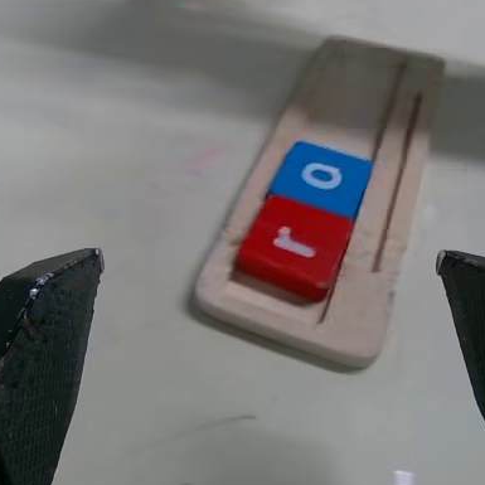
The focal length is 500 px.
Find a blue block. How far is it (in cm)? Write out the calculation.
Location: (321, 178)
Edge pixels: (282, 165), (364, 191)
Apparent size = √((364 − 282)² + (191 − 165)²) = 86 px
Actual size ≈ 3.2 cm
Depth = focal length × actual size ÷ apparent size = 500 × 3.2 ÷ 86 = 18.6 cm
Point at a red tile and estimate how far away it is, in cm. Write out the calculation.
Location: (294, 247)
Edge pixels: (249, 232), (341, 262)
Apparent size = √((341 − 249)² + (262 − 232)²) = 97 px
Actual size ≈ 3.2 cm
Depth = focal length × actual size ÷ apparent size = 500 × 3.2 ÷ 97 = 16.5 cm
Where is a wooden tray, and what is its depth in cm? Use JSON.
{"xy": [364, 102], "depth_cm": 22.6}
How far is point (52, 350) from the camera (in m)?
0.076
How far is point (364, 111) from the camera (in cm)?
22.2
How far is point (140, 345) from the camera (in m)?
0.151
